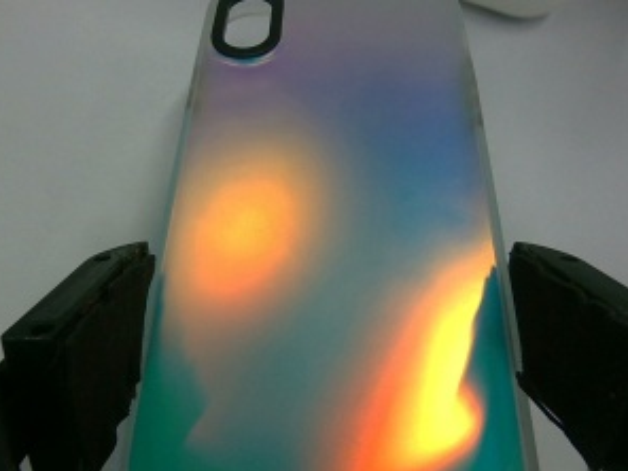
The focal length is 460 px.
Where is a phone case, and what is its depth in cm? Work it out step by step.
Pixel: (334, 264)
Opposite edges: (164, 254), (503, 254)
Apparent size = 503 − 164 = 339 px
Actual size ≈ 6.5 cm
Depth = focal length × actual size ÷ apparent size = 460 × 6.5 ÷ 339 = 8.8 cm
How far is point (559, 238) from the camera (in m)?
0.148
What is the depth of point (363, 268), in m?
0.086
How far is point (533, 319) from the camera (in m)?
0.082
